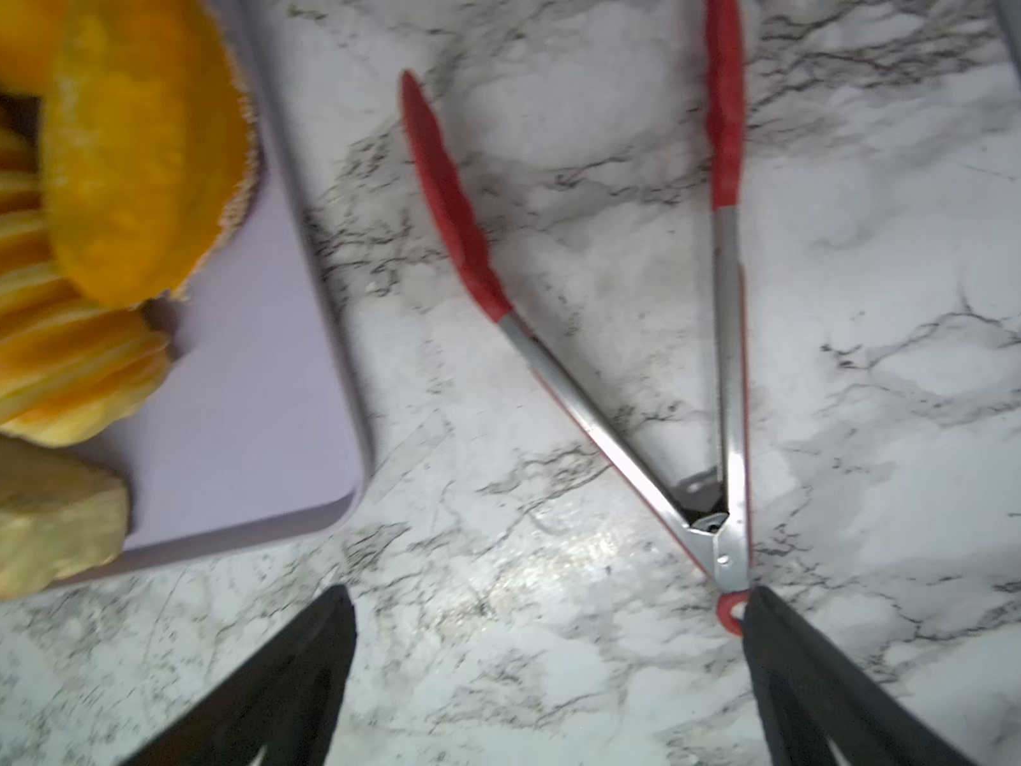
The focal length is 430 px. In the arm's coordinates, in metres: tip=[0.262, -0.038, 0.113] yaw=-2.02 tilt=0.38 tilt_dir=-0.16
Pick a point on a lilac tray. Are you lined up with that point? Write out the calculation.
Lilac tray: at (238, 456)
Going straight down, the gripper lands at: (580, 468)
Error right in the image ≈ -0.172 m
Error up in the image ≈ -0.002 m
Image right, in the arm's axes = (cos(yaw), sin(yaw)) = (cos(-2.02), sin(-2.02)) = (-0.434, -0.901)
Image up, in the arm's axes = (-sin(yaw), cos(yaw)) = (0.901, -0.434)
Move = error right × image right + error up × image up = -0.172 × (-0.434, -0.901) + (-0.002) × (0.901, -0.434) = (0.073, 0.156) m
Goal = tip + move = (0.262, -0.038) + (0.073, 0.156) = (0.335, 0.118) m
Length of the move = √(0.073² + 0.156²) = 0.172 m
Lined up (within 0.02 m)? 0.172 ≥ 0.02, so no
